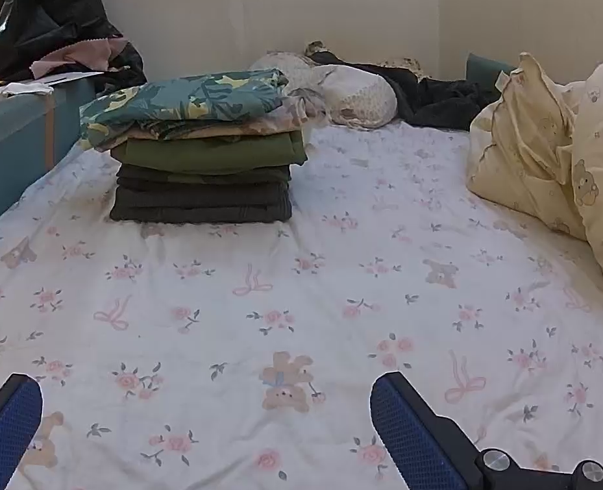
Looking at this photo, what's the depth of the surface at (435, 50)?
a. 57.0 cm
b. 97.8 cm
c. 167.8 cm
c
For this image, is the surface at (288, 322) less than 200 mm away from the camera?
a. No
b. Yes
a
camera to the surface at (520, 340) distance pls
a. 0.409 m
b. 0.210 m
a
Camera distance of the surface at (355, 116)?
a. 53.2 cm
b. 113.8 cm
b
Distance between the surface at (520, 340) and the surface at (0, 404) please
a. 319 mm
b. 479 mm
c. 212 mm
b
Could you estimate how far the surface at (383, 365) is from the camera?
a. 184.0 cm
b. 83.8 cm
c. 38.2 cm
c
